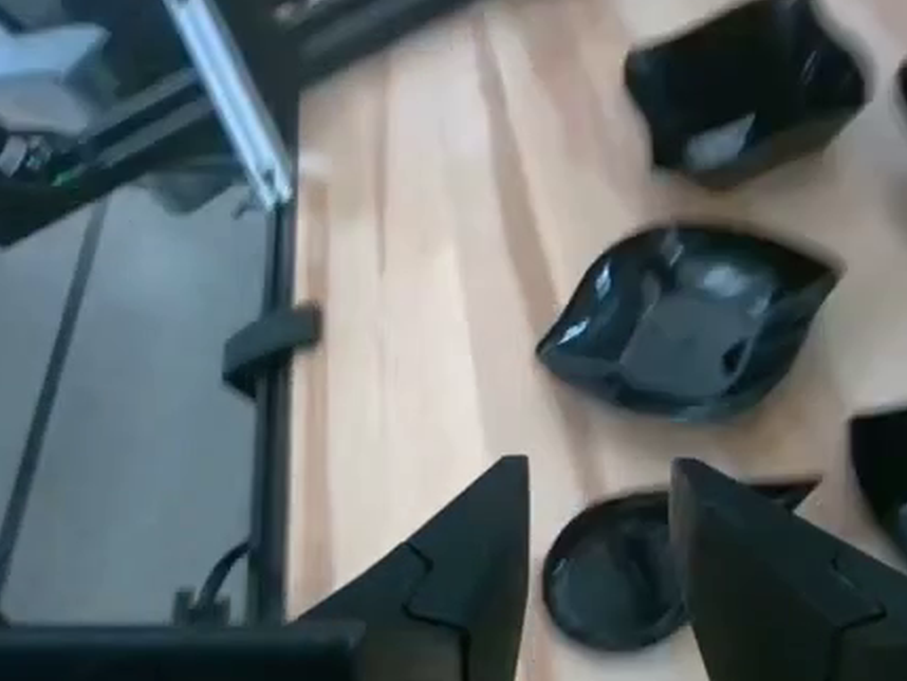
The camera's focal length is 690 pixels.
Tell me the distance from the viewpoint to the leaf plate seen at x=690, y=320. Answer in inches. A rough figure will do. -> 10 in
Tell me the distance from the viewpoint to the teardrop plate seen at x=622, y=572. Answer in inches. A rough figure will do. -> 9 in
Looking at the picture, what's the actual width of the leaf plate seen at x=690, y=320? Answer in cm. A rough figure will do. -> 9 cm
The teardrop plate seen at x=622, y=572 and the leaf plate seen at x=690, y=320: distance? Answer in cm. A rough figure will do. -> 10 cm
